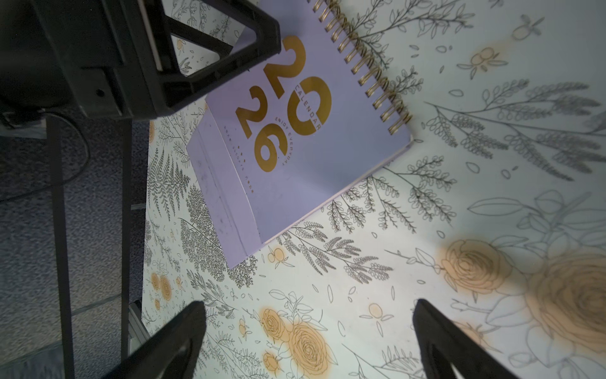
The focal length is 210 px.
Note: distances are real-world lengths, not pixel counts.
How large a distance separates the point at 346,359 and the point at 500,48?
0.201 m

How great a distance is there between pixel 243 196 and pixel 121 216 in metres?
0.356

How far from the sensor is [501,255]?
106mm

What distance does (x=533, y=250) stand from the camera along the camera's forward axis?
99mm

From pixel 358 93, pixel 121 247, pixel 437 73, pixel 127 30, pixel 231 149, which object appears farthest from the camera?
pixel 121 247

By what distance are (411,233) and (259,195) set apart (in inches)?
5.05

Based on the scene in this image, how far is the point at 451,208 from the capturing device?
0.116 meters

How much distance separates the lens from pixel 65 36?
81 mm

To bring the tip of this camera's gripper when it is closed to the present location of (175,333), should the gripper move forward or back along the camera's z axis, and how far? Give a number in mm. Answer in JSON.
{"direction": "back", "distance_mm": 19}

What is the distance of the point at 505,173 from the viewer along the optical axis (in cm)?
10.3

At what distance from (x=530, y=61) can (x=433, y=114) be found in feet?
0.133

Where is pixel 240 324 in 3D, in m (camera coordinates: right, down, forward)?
(-0.072, 0.136, 0.233)

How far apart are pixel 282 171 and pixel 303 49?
0.087 metres

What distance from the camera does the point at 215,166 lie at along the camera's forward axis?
0.774ft

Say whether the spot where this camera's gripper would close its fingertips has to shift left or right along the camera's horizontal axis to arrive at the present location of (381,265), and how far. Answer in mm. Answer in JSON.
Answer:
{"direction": "right", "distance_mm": 49}

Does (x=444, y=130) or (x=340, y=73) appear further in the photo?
(x=340, y=73)

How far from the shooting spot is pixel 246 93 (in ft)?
0.634

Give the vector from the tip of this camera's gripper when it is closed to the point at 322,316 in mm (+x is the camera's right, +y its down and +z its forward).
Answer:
(13, 43, 74)

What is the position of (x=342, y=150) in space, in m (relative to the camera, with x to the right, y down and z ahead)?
(0.026, -0.026, 0.147)

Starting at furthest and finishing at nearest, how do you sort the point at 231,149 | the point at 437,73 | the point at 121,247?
the point at 121,247 > the point at 231,149 > the point at 437,73

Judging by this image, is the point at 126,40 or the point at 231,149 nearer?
the point at 126,40

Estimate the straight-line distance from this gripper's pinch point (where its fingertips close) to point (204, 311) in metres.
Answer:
0.047

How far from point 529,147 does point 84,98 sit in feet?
0.651

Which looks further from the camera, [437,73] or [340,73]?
[340,73]

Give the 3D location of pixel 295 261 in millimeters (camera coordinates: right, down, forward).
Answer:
(-9, 56, 182)

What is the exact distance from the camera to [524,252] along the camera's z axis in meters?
0.101

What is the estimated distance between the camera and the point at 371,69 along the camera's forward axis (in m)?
0.134
